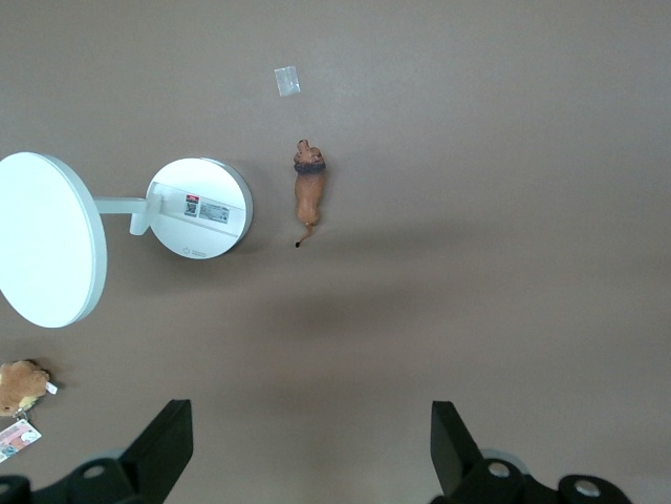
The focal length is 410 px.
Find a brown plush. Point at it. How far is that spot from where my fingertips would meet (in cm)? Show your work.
Where the fingertips would meet: pixel (313, 410), depth ≈ 16.4 cm
Brown plush: pixel (21, 385), depth ≈ 53.3 cm
Ahead = object depth - fingertip depth = 53.3 - 16.4 = 36.9 cm
Right of the fingertips ≈ -40.9 cm
Down from the fingertips ≈ 10.9 cm
Total distance = √(ahead² + right² + down²) = √(36.9² + (-40.9)² + 10.9²) = 56.2 cm
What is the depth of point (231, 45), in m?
0.458
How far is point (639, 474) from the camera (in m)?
0.596
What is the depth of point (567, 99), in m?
0.471
